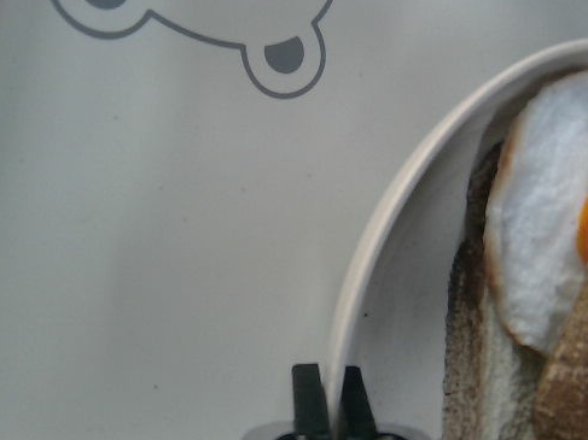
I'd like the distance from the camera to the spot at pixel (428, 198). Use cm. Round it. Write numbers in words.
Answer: eighteen centimetres
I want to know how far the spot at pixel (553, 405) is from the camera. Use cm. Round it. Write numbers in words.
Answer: seventeen centimetres
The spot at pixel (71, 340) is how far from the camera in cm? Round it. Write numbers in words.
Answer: eighteen centimetres
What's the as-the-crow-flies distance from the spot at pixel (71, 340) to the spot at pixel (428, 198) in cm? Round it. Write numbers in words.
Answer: twelve centimetres
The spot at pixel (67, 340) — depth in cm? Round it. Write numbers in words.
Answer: eighteen centimetres
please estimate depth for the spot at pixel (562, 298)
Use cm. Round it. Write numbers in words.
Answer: seventeen centimetres
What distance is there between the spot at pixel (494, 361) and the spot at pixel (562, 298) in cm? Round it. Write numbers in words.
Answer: three centimetres
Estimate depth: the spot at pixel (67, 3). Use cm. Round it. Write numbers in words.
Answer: seventeen centimetres
